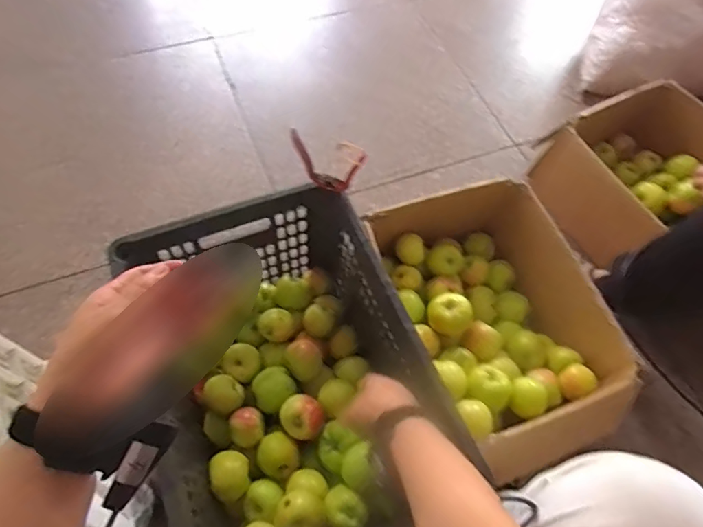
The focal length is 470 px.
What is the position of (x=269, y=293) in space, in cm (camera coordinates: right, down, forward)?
(-15.1, 5.5, 85.6)

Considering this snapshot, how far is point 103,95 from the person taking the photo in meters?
1.167

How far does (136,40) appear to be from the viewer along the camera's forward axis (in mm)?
1418

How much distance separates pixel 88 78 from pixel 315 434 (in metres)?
1.075

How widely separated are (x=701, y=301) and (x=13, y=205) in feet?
4.209

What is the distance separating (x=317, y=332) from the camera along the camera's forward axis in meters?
0.811

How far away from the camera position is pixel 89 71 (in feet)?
4.002

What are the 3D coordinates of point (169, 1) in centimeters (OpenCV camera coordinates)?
(-53.8, -77.4, 138.2)

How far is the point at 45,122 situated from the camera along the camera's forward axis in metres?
1.155

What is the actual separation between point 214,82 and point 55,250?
0.562 m

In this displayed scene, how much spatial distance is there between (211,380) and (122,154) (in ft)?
2.124

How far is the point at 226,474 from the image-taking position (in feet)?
2.178

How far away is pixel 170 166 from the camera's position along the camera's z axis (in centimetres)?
109.8

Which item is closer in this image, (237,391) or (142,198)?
(237,391)

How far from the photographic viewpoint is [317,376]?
791 mm

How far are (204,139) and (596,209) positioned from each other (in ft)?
2.885

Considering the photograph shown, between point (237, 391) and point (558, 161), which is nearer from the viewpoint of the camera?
point (237, 391)

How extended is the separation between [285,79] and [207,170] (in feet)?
1.051

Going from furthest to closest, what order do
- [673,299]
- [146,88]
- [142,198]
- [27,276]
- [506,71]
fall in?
[506,71]
[146,88]
[142,198]
[27,276]
[673,299]

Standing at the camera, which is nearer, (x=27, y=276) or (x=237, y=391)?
(x=237, y=391)

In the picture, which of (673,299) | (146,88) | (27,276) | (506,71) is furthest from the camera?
(506,71)

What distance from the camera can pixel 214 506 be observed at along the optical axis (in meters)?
0.673

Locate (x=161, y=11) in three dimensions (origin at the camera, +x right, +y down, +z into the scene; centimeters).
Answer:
(-55.7, -74.0, 137.5)
